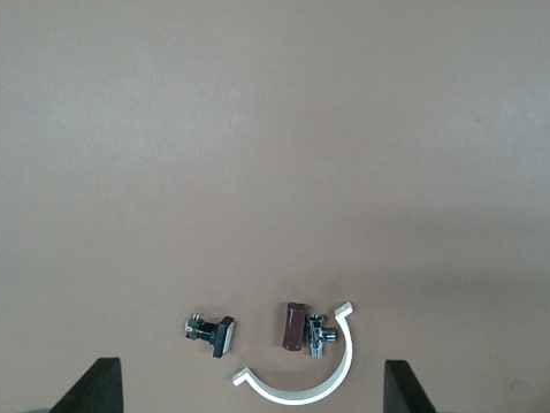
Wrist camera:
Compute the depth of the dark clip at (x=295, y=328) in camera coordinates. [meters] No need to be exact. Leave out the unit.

0.61

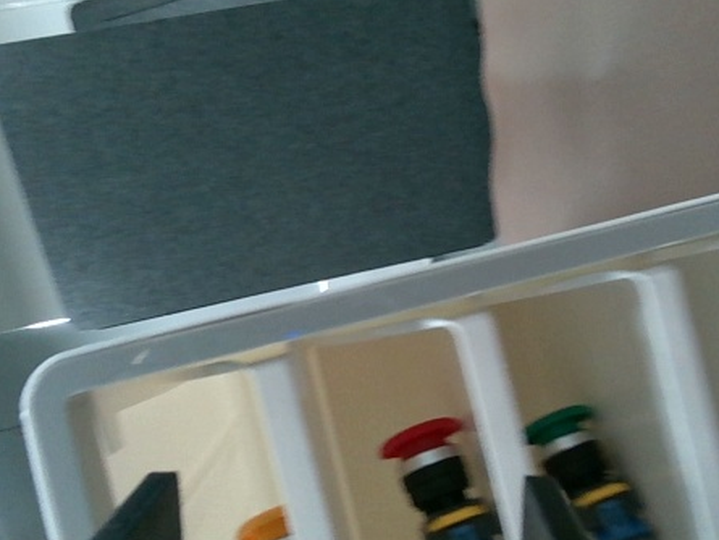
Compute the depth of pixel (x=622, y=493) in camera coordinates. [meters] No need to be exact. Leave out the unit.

0.26

